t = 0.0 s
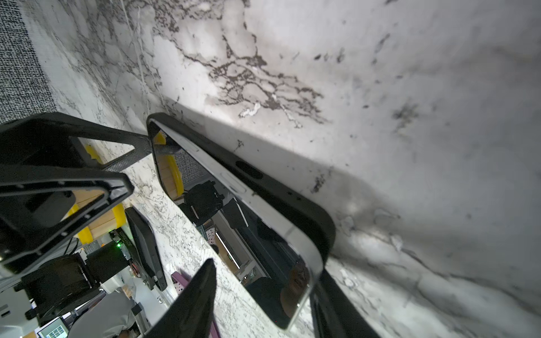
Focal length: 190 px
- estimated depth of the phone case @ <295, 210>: 86 mm
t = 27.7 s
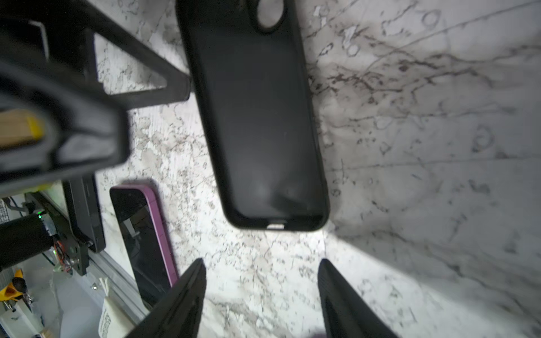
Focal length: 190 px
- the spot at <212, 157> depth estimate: 135 mm
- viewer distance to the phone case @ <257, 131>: 122 mm
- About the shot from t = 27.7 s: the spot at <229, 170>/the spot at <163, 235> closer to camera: The spot at <229, 170>
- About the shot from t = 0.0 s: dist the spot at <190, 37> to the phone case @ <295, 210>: 104 mm
